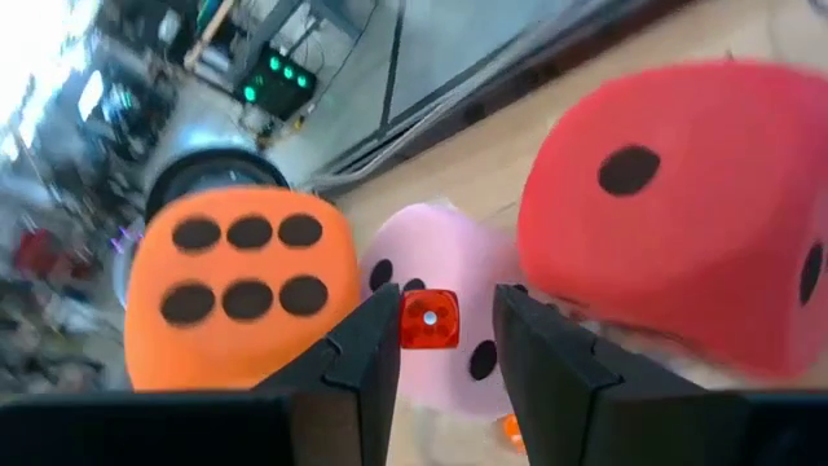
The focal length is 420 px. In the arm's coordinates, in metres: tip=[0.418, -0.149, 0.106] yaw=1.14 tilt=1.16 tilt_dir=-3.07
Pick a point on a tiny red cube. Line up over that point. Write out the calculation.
Tiny red cube: at (427, 319)
Spot straight below the gripper: (452, 302)
Offset right in the image ≈ -0.002 m
Offset up in the image ≈ -0.006 m
Image right, in the arm's axes = (cos(yaw), sin(yaw)) = (cos(1.14), sin(1.14)) = (0.418, 0.909)
Image up, in the arm's axes = (-sin(yaw), cos(yaw)) = (-0.909, 0.418)
Move = offset right × image right + offset up × image up = -0.002 × (0.418, 0.909) + (-0.006) × (-0.909, 0.418) = (0.005, -0.004) m
New position = tip + move = (0.418, -0.149) + (0.005, -0.004) = (0.423, -0.153) m
Distance to move = √(0.005² + (-0.004)²) = 0.006 m
Lined up to begin with (within 0.02 m)? 0.006 < 0.02, so yes
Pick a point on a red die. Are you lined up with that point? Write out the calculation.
Red die: at (686, 220)
Spot straight below the gripper: (452, 302)
Offset right in the image ≈ 0.050 m
Offset up in the image ≈ 0.018 m
Image right, in the arm's axes = (cos(yaw), sin(yaw)) = (cos(1.14), sin(1.14)) = (0.418, 0.909)
Image up, in the arm's axes = (-sin(yaw), cos(yaw)) = (-0.909, 0.418)
Move = offset right × image right + offset up × image up = 0.050 × (0.418, 0.909) + 0.018 × (-0.909, 0.418) = (0.005, 0.053) m
New position = tip + move = (0.418, -0.149) + (0.005, 0.053) = (0.423, -0.096) m
Distance to move = √(0.005² + 0.053²) = 0.053 m
Lined up (within 0.02 m)? 0.053 ≥ 0.02, so no
